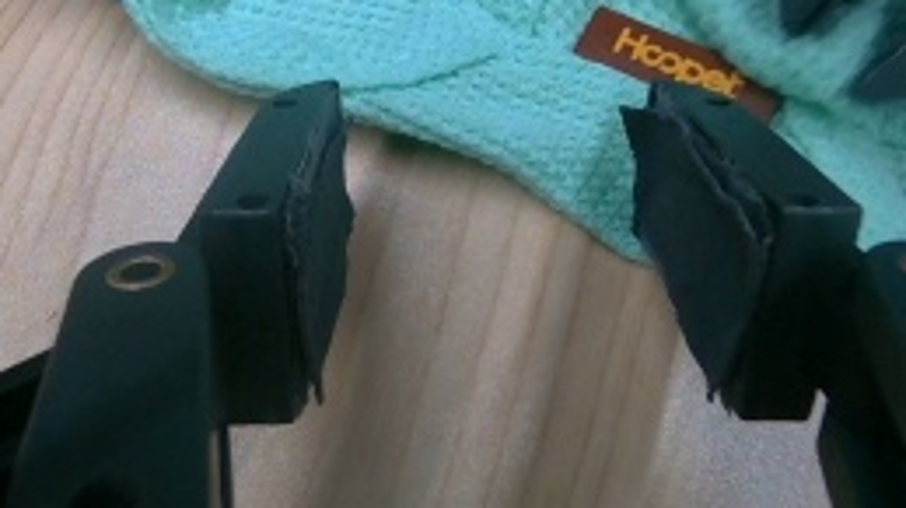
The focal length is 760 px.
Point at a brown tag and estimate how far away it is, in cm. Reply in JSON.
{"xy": [627, 43], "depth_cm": 10.9}
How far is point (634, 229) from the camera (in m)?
0.101
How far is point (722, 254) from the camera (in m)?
0.071
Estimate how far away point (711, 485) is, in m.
0.094
